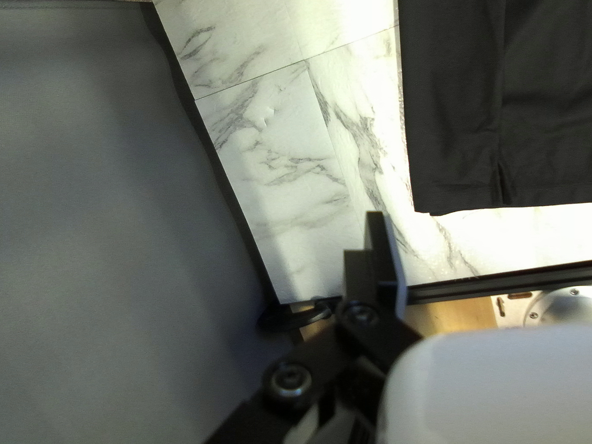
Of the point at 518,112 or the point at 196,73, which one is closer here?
the point at 518,112

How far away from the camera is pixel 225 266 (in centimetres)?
62.0

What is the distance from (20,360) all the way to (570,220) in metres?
0.546

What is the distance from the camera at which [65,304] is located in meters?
0.416

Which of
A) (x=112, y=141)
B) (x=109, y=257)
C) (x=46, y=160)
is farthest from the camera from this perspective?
(x=112, y=141)

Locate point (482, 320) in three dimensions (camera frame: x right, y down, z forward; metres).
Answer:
(0.241, 0.128, 0.565)

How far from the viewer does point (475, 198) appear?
0.501 m

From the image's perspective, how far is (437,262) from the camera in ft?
1.826

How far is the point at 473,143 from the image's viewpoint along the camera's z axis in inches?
18.80

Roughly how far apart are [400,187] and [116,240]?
0.320 m

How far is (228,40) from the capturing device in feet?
1.754

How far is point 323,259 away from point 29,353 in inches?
13.70

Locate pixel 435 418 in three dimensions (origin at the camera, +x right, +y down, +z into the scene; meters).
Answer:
(0.021, 0.030, 0.067)

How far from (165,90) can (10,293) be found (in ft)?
1.009

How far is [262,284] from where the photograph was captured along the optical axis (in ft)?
2.190

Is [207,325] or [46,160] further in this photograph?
[207,325]

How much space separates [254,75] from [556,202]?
1.215 ft

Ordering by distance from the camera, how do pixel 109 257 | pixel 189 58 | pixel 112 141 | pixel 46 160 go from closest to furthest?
1. pixel 46 160
2. pixel 109 257
3. pixel 112 141
4. pixel 189 58

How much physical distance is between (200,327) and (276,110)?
0.279 meters

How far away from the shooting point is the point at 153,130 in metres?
0.551

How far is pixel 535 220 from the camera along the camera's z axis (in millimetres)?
494

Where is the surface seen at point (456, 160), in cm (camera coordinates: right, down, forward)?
(17.7, -6.8, 49.0)

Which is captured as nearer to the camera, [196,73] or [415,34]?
[415,34]
